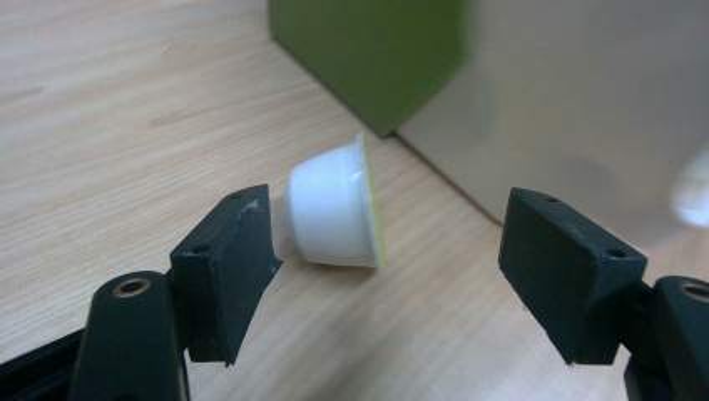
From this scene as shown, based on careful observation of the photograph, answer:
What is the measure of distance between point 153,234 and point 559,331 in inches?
5.75

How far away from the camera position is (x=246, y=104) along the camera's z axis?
204mm

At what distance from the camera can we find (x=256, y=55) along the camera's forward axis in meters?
0.233

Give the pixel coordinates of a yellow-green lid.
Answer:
(375,218)

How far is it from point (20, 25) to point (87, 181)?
0.469 feet

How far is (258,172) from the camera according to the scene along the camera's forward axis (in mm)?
175

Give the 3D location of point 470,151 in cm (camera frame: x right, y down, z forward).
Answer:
(5.2, -2.2, 16.2)

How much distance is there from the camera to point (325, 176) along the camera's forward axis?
0.131m

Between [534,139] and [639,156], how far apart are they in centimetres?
3.4

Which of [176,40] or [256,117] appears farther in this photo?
[176,40]

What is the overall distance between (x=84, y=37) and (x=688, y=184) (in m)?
0.305

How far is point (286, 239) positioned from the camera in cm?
15.5

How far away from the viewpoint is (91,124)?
0.180m

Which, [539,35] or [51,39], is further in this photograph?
[51,39]

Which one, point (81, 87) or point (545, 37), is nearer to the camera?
point (545, 37)

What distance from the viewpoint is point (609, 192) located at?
0.408 ft

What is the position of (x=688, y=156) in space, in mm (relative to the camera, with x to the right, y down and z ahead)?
(94, -13, 102)

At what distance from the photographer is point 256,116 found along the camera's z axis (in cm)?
19.8
